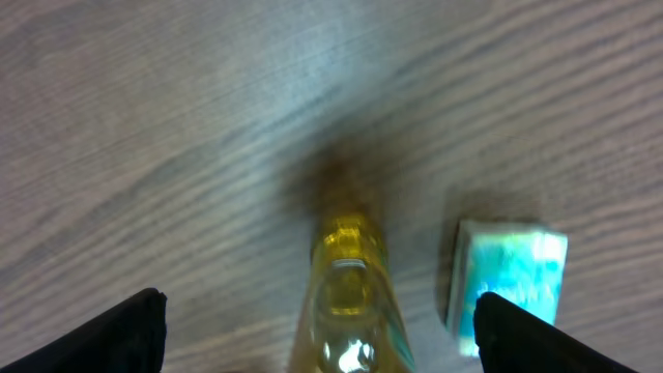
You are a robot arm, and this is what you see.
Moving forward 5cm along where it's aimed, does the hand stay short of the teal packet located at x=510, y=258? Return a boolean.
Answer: True
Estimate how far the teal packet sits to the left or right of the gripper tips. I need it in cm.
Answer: Right 9.6cm.
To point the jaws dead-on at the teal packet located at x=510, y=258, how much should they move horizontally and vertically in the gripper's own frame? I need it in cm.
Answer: Right 9.6cm, down 3.7cm.
